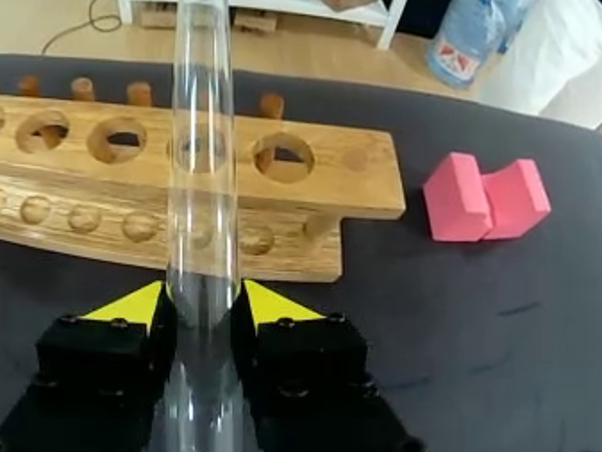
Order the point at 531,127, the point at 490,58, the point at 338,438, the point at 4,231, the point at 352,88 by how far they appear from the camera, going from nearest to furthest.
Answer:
the point at 338,438, the point at 4,231, the point at 352,88, the point at 531,127, the point at 490,58

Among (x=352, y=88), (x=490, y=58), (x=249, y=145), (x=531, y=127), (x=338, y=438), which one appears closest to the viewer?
(x=338, y=438)

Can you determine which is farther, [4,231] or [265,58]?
[265,58]

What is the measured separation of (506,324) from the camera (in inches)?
8.70

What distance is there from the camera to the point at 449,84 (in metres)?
1.520

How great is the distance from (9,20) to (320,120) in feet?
6.176

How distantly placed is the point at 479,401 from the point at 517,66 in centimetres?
218.1

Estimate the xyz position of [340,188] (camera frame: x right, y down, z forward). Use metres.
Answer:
(0.014, -0.013, 0.130)

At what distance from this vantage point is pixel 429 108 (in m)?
0.289

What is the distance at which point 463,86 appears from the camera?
152.0 cm

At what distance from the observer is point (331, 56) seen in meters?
1.434

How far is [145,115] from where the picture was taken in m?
0.123

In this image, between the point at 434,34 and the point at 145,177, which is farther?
the point at 434,34

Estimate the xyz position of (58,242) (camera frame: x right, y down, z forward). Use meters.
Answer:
(-0.121, 0.013, 0.164)

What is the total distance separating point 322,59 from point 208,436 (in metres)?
1.505

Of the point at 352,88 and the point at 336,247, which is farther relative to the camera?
the point at 352,88

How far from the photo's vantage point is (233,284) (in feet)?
0.327

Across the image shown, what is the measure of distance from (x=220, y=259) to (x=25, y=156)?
8.1cm

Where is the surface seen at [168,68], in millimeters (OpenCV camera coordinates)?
(-94, -113, 244)

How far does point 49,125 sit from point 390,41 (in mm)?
1652

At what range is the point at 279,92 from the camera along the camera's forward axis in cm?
26.0

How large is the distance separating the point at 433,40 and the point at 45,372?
1.803 m

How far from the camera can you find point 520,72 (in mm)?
1769
